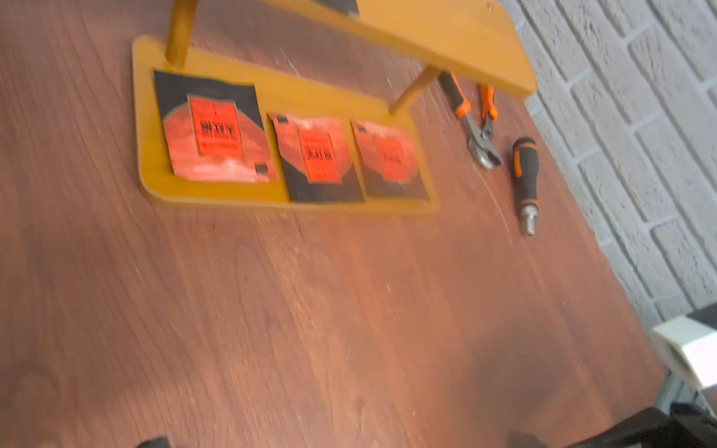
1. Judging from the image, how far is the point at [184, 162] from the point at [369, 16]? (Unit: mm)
The distance is about 156 mm.
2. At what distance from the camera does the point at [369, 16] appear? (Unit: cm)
Approximately 21.2 cm.
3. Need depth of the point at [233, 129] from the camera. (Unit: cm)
Approximately 29.2 cm.
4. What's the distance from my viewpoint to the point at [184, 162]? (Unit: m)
About 0.258 m from the camera.
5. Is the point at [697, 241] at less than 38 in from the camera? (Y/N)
Y.
